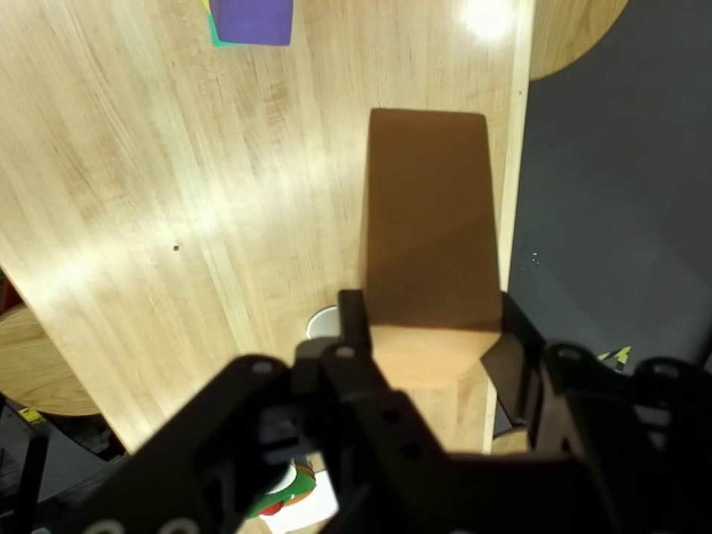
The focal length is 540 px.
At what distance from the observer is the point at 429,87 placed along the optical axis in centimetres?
56.1

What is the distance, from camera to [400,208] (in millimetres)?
167

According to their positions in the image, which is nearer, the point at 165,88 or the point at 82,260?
the point at 165,88

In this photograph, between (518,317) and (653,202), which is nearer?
(518,317)

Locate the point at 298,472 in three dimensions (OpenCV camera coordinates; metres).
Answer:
(-0.087, 0.312, 0.819)

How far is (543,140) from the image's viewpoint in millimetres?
1751

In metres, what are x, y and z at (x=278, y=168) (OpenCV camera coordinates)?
(-0.082, -0.104, 0.570)

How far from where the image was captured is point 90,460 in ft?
6.375

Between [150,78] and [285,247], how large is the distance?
234 mm

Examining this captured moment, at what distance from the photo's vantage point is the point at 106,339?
65.1cm

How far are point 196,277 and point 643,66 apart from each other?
1.632 meters

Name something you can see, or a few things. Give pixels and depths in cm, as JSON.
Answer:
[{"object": "orange block", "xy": [432, 223], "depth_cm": 16.6}]

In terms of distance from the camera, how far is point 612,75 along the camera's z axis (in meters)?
1.693

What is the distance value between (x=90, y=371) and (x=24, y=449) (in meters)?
1.498

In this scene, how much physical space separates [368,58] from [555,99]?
1.329 meters

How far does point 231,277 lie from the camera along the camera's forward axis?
64.2 cm

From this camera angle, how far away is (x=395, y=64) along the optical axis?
0.536 meters
